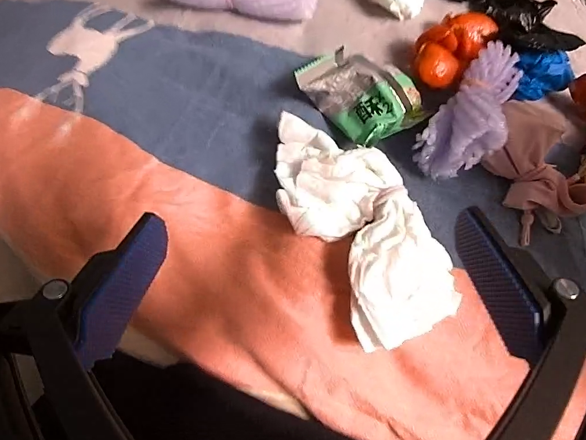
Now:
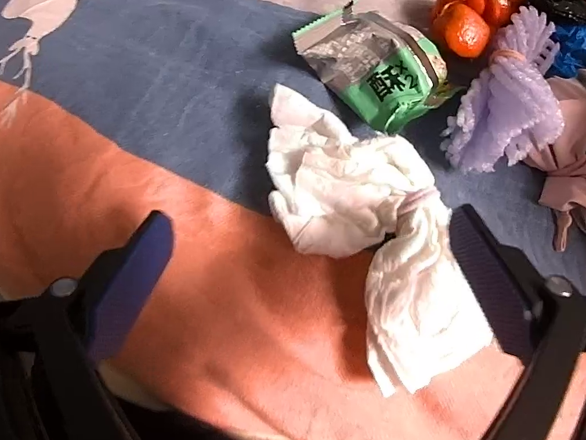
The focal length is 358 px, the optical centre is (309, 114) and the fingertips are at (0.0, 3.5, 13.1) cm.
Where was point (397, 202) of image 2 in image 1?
[372, 196]
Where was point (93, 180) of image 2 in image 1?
[138, 184]
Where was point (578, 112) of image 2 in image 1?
[531, 126]
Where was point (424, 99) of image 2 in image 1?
[399, 121]
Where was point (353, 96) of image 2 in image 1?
[343, 120]
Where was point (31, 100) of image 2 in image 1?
[83, 122]
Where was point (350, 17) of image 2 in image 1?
[341, 59]
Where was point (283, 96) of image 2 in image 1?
[287, 120]
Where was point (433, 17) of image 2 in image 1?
[414, 55]
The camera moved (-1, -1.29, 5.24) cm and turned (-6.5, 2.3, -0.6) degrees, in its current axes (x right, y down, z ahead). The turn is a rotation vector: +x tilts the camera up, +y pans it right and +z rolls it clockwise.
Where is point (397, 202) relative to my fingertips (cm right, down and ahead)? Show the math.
Same point in image 1: (372, 196)
Lens distortion: small
Corrected for the turn = (372, 196) rotated by (6.5, -2.3, 0.6) degrees = (356, 154)
Disparity in y = 154 - 202 = -48 px
Pixels from centre = 154 - 114 = 40 px
Depth = (focal length × move down - pixels from centre × move ahead) / disparity = (358 × (-1.29) - 40 × 5.24) / (-48) = (-461.82 - 209.6) / (-48) = -671.42 / (-48) = 14.0 cm
Right of the camera ≈ 3.6 cm
Down from the camera ≈ 3.6 cm
Offset = (right, down, depth) - fingertips = (3.6, 3.6, 14.0) - (0.0, 3.5, 13.1) = (3.6, 0.1, 0.9) cm
Between the fingers? maybe
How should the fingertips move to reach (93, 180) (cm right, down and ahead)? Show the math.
Same point in image 1: (138, 184)
Lens distortion: noticeable, but triangulation still works here
Corrected for the turn = (138, 184) rotated by (6.5, -2.3, 0.6) degrees = (122, 142)
Disparity in y = 142 - 180 = -38 px
Pixels from centre = 142 - 114 = 28 px
Depth = (focal length × move down - pixels from centre × move ahead) / disparity = (358 × (-1.29) - 28 × 5.24) / (-38) = (-461.82 - 146.72) / (-38) = -608.54 / (-38) = 16.0 cm
Right of the camera ≈ -11.3 cm
Down from the camera ≈ 3.5 cm
Offset = (right, down, depth) - fingertips = (-11.3, 3.5, 16.0) - (0.0, 3.5, 13.1) = (-11.3, 0.0, 2.9) cm
Between the fingers? no
